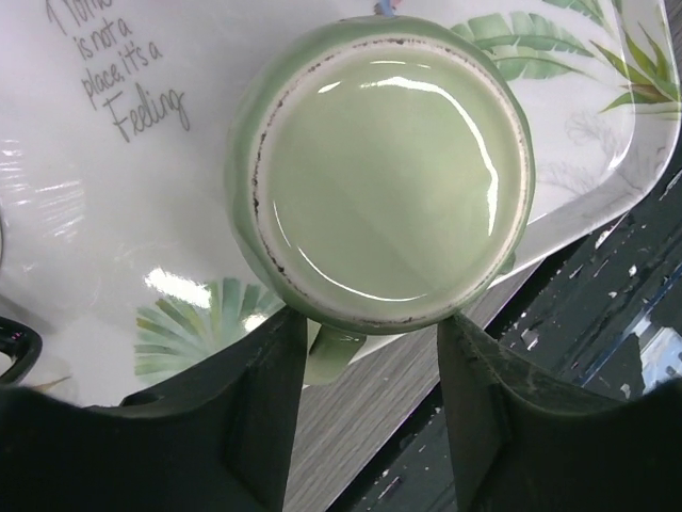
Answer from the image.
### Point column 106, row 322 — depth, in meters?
0.20 m

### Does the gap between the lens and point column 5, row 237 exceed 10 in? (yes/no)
no

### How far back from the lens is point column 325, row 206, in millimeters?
109 mm

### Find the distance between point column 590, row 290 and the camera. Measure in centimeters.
24 cm

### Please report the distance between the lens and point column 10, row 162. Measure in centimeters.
18 cm

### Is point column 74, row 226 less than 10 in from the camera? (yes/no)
yes

